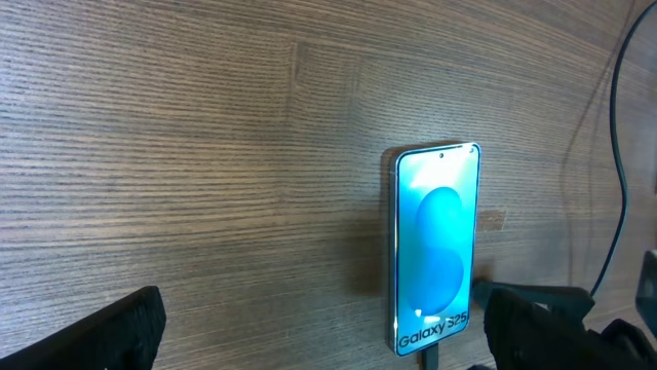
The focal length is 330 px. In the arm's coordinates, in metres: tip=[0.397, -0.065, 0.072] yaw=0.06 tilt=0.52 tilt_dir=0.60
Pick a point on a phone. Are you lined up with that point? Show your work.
Phone: at (434, 179)
Going straight down, the gripper lands at: (253, 222)
Error right in the image ~ 0.114 m
Error up in the image ~ 0.015 m
Image right, in the arm's axes = (cos(yaw), sin(yaw)) = (cos(0.06), sin(0.06)) = (0.998, 0.060)
Image up, in the arm's axes = (-sin(yaw), cos(yaw)) = (-0.060, 0.998)
Move = error right * image right + error up * image up = 0.114 * (0.998, 0.060) + 0.015 * (-0.060, 0.998) = (0.113, 0.022) m
Target = tip + move = (0.397, -0.065) + (0.113, 0.022) = (0.510, -0.043) m
Length of the move = sqrt(0.113**2 + 0.022**2) = 0.115 m
Lined up (within 0.02 m)? 0.115 >= 0.02, so no
